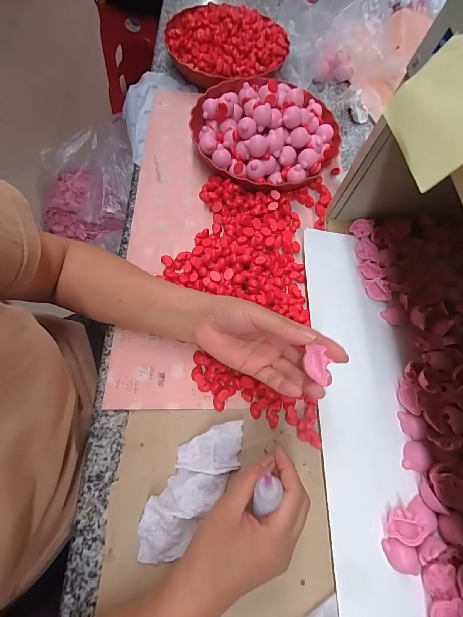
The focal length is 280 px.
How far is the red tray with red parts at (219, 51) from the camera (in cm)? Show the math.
Endpoints: (164, 44), (289, 44)
Physical size ≈ 24.1 cm
Size in pixels = 289 − 164 = 125 px
Distance = focal length × physical size / size in pixels = 280 × 24.1 / 125 = 54.0 cm
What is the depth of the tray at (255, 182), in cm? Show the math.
Endpoints: (190, 132), (340, 132)
Physical size ≈ 24.1 cm
Size in pixels = 340 − 190 = 150 px
Distance = focal length × physical size / size in pixels = 280 × 24.1 / 150 = 45.0 cm
